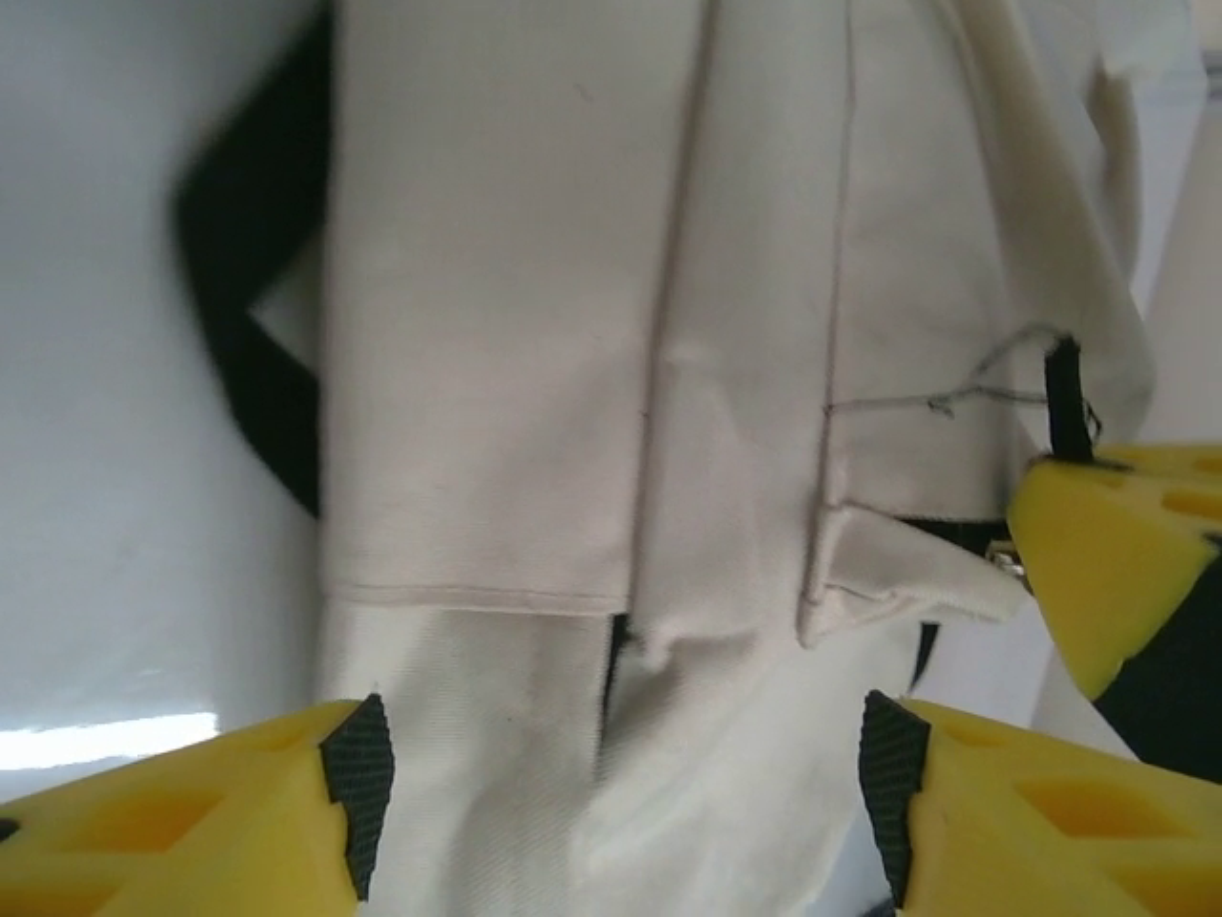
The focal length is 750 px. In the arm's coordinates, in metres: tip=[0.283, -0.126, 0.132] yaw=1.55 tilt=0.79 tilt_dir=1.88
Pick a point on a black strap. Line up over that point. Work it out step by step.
Black strap: pixel (249, 201)
Where the gripper would land: (361, 570)
Offset right in the picture ≈ -0.001 m
Offset up in the picture ≈ 0.072 m
Picture right, in the arm's axes = (cos(yaw), sin(yaw)) = (cos(1.55), sin(1.55)) = (0.021, 1.000)
Picture up, in the arm's axes = (-sin(yaw), cos(yaw)) = (-1.000, 0.021)
Move = offset right · picture right + offset up · picture up = -0.001 · (0.021, 1.000) + 0.072 · (-1.000, 0.021) = (-0.072, 0.001) m
New position = tip + move = (0.283, -0.126) + (-0.072, 0.001) = (0.211, -0.125) m
Distance to move = √((-0.072)² + 0.001²) = 0.072 m
Lined up before moving (within 0.02 m)? 0.072 ≥ 0.02, so no
